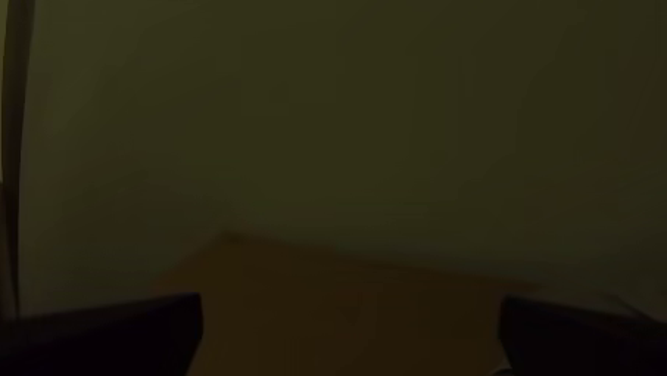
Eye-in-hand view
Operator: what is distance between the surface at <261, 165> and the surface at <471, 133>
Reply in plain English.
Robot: About 24.7 cm apart.
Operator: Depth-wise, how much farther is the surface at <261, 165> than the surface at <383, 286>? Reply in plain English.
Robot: Something like 12.4 cm.
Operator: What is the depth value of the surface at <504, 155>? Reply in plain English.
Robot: I'd estimate 54.8 cm.
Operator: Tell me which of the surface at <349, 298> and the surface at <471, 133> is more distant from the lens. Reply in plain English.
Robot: The surface at <471, 133> lies farther out.
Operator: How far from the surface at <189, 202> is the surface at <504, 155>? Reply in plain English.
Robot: Close to 38.8 cm.
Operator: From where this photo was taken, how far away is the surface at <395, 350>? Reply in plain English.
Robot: The surface at <395, 350> sits about 36.6 cm away.
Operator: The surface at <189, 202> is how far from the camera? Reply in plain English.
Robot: About 63.4 cm from the camera.
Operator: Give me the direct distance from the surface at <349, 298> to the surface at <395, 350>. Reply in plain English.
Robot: They're about 8.7 cm apart.
